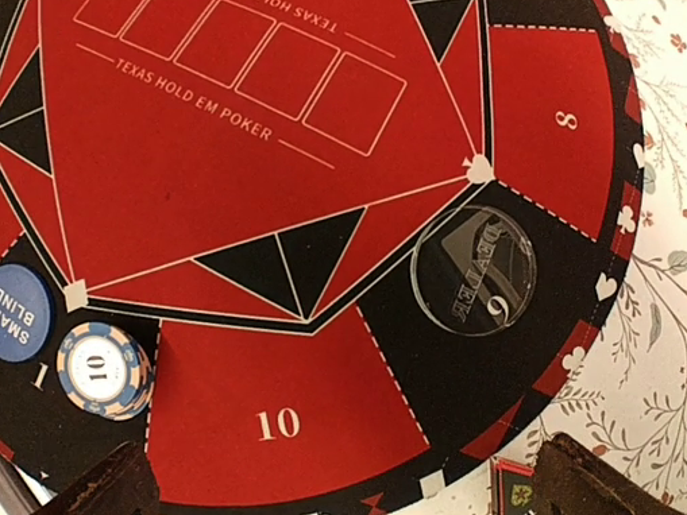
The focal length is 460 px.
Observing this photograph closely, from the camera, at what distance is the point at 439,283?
0.203 meters

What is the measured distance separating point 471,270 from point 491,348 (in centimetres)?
3.9

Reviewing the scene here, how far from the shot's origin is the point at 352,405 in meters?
0.199

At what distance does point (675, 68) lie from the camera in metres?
0.240

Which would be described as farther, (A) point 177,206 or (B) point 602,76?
(B) point 602,76

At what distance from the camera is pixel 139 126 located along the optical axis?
0.201 metres

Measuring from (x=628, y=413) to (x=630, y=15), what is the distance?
0.838 ft

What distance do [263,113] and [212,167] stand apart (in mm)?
35

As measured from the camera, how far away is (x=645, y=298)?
22.1cm

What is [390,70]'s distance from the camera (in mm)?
215

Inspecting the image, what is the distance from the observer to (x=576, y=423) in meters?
0.211

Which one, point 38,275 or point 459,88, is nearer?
point 38,275

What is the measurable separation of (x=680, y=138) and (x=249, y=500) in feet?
1.067

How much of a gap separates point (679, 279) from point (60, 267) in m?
0.338

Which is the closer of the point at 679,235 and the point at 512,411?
the point at 512,411

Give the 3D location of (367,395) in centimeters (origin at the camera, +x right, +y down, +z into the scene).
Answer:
(1.1, 6.2, 20.0)

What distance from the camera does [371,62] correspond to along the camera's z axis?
21.4 cm

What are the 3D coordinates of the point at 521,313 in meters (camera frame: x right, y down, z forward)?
(0.086, 0.027, 0.209)

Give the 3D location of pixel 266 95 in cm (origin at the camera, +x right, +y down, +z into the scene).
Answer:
(-3.7, -7.7, 20.8)

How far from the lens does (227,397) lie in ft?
0.637

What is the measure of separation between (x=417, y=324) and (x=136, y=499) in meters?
0.145
